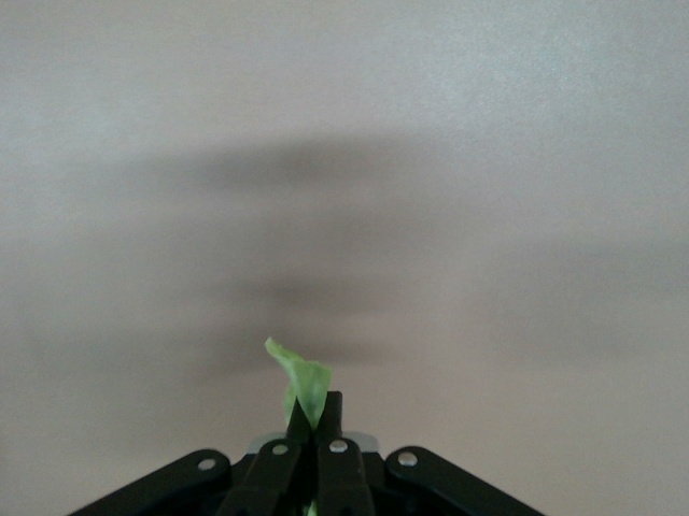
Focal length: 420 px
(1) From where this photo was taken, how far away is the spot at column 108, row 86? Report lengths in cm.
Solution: 28.7
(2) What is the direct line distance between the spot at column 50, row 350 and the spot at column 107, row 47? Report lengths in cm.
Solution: 26.3
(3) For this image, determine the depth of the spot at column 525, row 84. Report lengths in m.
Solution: 0.256
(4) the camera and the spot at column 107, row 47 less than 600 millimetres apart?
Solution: Yes.
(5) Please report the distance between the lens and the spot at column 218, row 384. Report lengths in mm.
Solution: 359
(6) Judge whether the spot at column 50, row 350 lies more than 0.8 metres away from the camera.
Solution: No.
